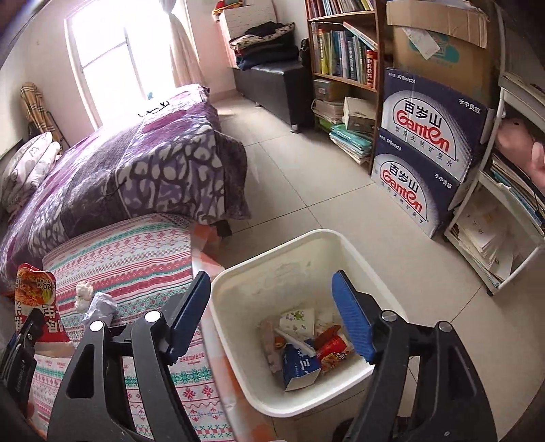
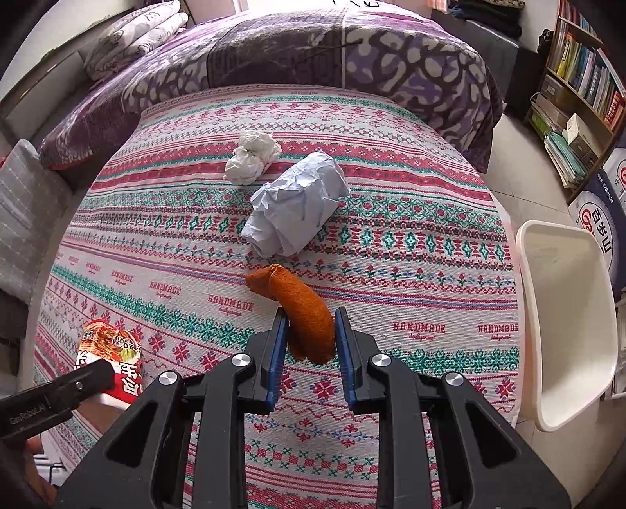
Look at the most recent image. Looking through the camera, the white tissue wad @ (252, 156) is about 19.9 cm away.
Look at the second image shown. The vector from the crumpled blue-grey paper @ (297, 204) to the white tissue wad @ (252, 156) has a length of 8.4 cm.
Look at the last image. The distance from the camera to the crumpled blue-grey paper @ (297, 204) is 15.4 cm.
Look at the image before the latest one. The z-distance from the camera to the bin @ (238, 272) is 30.0 cm.
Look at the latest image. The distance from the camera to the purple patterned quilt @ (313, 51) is 29.4 cm.
